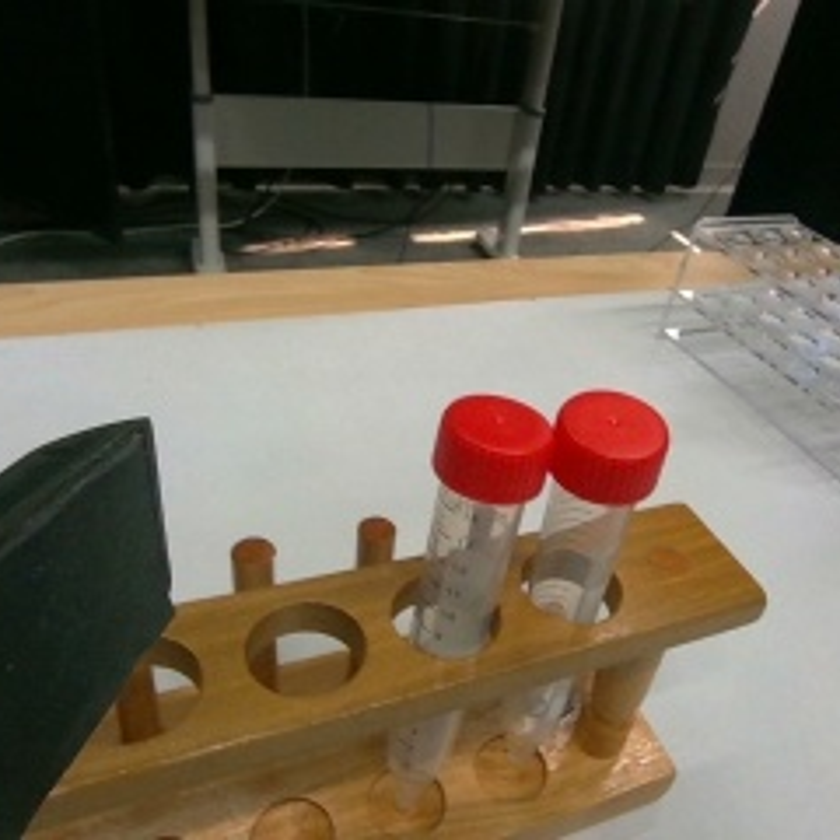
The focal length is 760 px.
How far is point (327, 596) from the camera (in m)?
0.157
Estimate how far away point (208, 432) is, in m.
0.327
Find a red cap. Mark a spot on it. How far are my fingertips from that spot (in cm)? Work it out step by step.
Where the fingertips would meet: pixel (530, 472), depth ≈ 11.4 cm
Red cap: pixel (495, 442), depth ≈ 12.9 cm
Ahead = object depth - fingertip depth = 12.9 - 11.4 = 1.5 cm
Right of the fingertips ≈ -0.5 cm
Down from the fingertips ≈ -0.4 cm
Distance = √(ahead² + right² + down²) = √(1.5² + (-0.5)² + (-0.4)²) = 1.6 cm
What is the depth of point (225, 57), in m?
1.797
